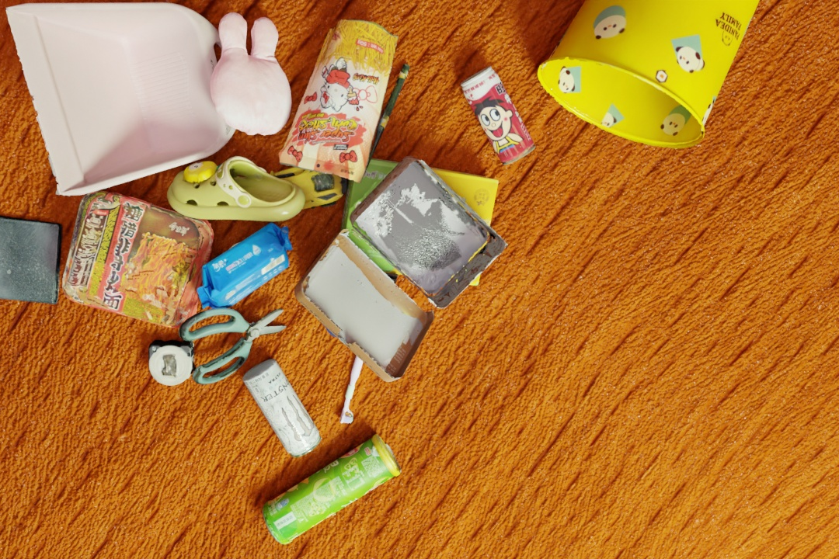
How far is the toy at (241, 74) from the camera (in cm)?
97.0
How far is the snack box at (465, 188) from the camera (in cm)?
103.2
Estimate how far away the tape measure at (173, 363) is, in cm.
106.1
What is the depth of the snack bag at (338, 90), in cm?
96.7
